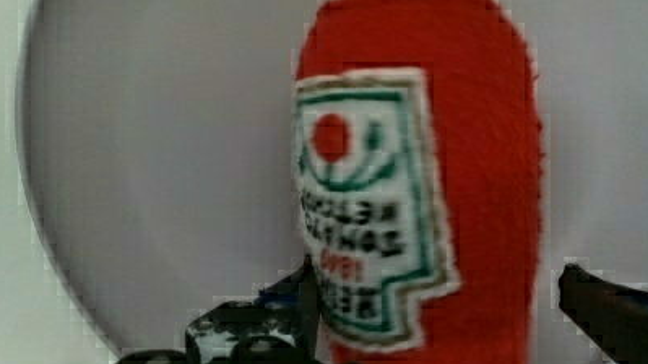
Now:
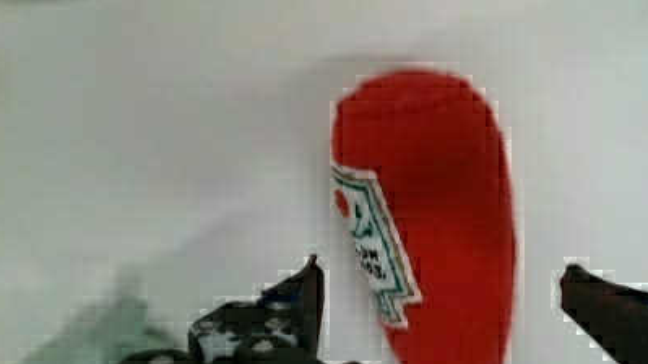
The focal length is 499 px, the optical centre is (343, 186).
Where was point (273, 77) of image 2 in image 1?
out of view
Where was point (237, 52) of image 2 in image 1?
out of view
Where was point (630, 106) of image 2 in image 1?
out of view
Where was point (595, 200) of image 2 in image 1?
out of view
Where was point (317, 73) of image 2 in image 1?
out of view
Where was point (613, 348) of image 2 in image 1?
on the gripper
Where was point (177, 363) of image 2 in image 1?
on the gripper
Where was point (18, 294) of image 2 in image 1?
out of view
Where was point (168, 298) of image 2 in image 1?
out of view
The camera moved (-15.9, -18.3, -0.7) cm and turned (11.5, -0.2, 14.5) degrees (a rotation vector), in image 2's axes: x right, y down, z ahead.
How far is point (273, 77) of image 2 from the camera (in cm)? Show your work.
Same point in image 1: out of view, so can't triangulate
Depth by eye ≈ 22.7 cm
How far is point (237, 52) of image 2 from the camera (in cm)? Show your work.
Same point in image 1: out of view, so can't triangulate
Depth by eye ≈ 22.8 cm
